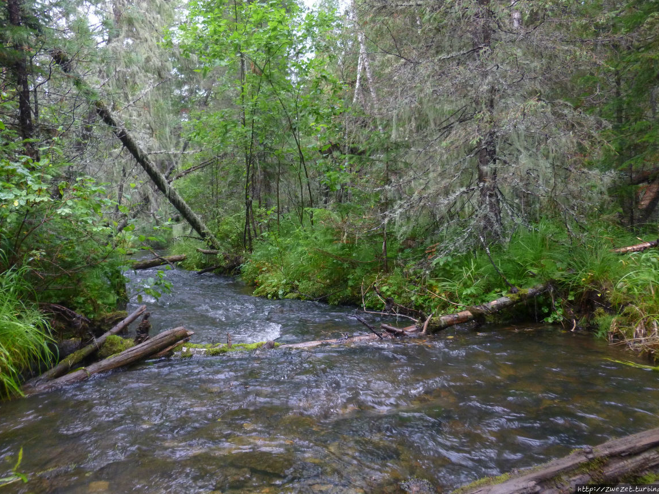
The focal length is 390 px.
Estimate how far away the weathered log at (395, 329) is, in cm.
538.3
